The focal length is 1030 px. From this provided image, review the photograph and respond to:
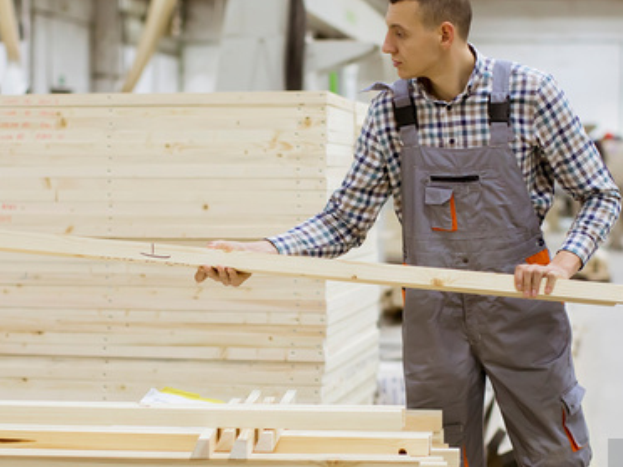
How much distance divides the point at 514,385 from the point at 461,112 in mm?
819

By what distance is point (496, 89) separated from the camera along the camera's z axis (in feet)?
9.83

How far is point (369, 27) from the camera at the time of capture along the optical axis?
10.3m

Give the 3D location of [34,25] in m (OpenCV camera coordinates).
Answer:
(-4.54, -3.40, 17.11)

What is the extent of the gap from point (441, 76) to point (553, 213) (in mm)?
17266

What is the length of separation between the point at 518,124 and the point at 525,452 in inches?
38.7

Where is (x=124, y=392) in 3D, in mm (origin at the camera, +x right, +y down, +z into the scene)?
(-868, 740, 4829)

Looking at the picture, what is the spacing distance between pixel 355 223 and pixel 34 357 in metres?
2.27

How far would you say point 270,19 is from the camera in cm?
696

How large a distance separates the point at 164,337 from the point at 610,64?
775 inches

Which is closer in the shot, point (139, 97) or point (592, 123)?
point (139, 97)

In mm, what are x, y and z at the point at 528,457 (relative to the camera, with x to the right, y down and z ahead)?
(650, 673, 3074)

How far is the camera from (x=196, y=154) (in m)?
4.73

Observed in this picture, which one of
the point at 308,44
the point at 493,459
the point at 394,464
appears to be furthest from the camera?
the point at 308,44

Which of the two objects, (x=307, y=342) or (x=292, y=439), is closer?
(x=292, y=439)

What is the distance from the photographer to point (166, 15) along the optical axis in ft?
26.0

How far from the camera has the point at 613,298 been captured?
2756mm

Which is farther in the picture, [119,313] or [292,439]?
[119,313]

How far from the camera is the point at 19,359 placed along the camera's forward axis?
16.1 feet

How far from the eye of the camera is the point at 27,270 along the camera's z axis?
15.9 ft

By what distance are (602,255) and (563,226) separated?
9.10 m

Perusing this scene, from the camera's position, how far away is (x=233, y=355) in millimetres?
4720

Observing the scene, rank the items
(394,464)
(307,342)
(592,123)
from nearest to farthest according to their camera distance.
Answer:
(394,464)
(307,342)
(592,123)
